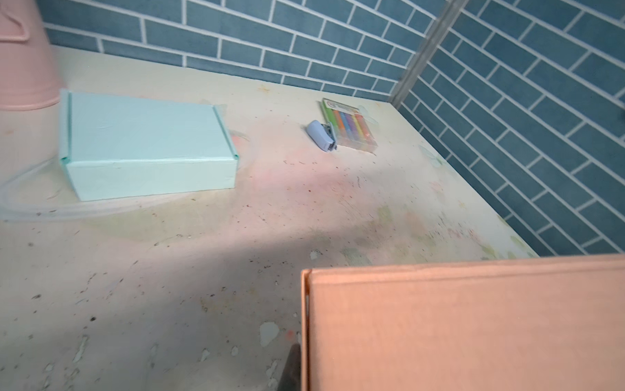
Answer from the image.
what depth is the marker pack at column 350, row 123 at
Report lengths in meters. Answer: 0.538
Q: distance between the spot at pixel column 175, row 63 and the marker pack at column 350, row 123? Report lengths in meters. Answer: 0.371
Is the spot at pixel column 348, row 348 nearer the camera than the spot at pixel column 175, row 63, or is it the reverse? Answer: spot at pixel column 348, row 348
